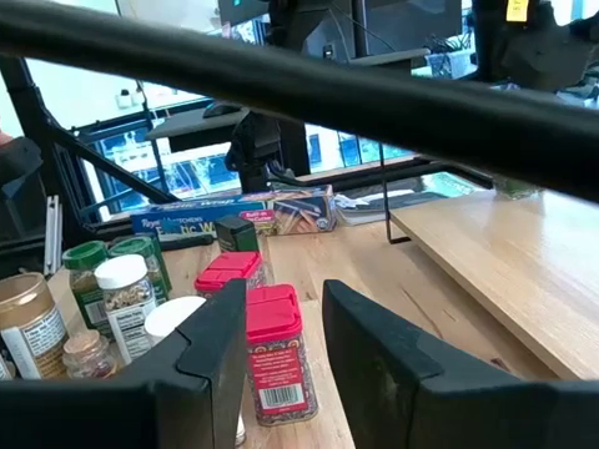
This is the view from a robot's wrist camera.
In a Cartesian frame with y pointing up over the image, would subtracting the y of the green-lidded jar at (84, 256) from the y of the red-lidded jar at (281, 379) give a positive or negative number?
negative
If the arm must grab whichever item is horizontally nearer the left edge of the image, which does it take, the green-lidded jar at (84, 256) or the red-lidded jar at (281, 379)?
the green-lidded jar
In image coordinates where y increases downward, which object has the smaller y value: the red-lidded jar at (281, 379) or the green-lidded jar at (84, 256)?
the green-lidded jar
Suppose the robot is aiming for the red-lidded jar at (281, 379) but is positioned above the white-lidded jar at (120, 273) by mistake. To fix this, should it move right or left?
right
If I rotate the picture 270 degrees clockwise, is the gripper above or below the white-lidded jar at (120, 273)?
above
